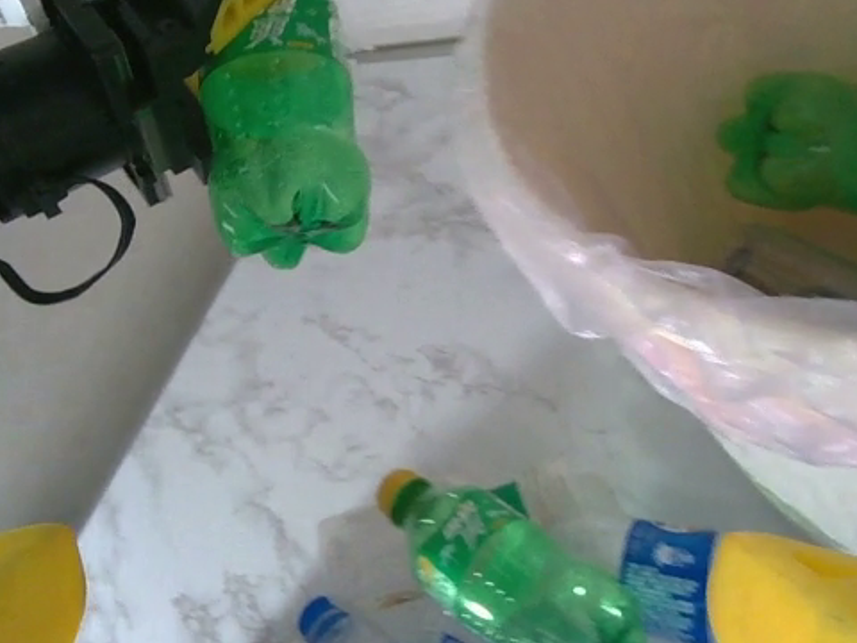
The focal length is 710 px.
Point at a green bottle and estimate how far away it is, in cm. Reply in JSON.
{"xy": [561, 615], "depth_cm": 31.0}
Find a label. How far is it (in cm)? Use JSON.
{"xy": [665, 570], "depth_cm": 33.7}
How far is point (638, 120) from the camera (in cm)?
30.0
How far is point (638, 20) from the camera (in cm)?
27.9
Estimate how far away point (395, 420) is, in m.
0.543
